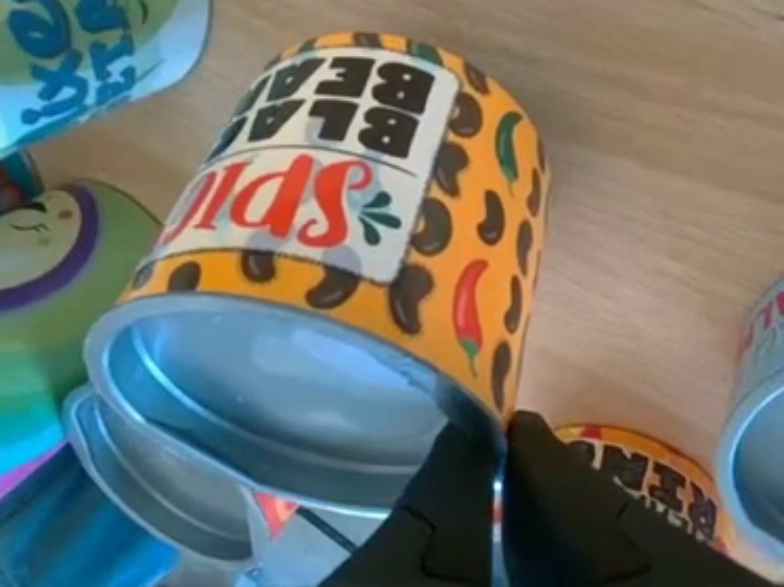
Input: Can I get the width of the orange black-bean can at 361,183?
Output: The physical width of the orange black-bean can at 361,183 comes out to 0.058 metres.
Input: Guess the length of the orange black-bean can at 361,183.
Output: Measured along its longest side, the orange black-bean can at 361,183 is about 0.084 metres.
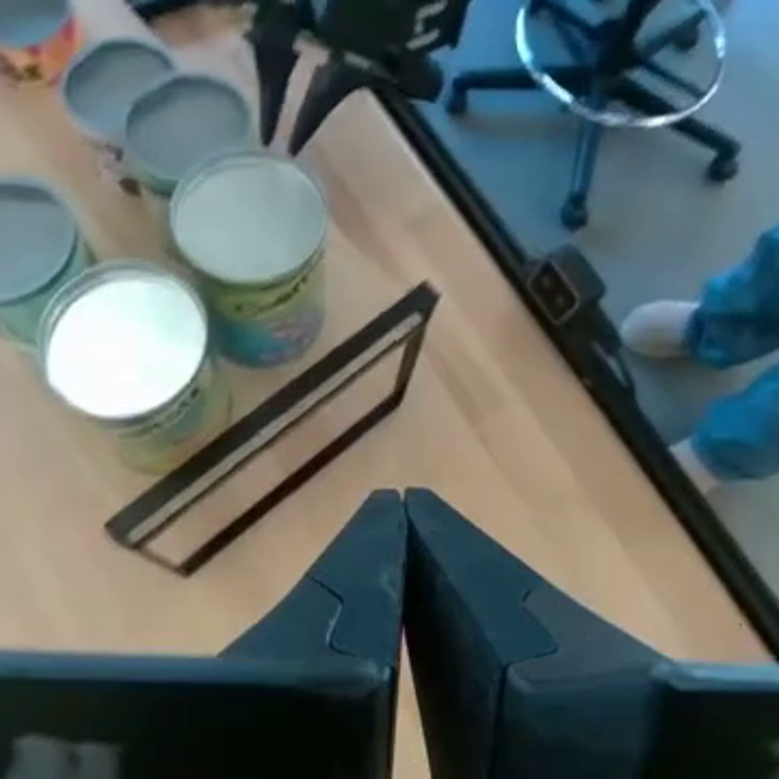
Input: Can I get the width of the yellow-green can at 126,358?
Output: The physical width of the yellow-green can at 126,358 comes out to 0.065 metres.
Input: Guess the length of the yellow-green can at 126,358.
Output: Measured along its longest side, the yellow-green can at 126,358 is about 0.094 metres.
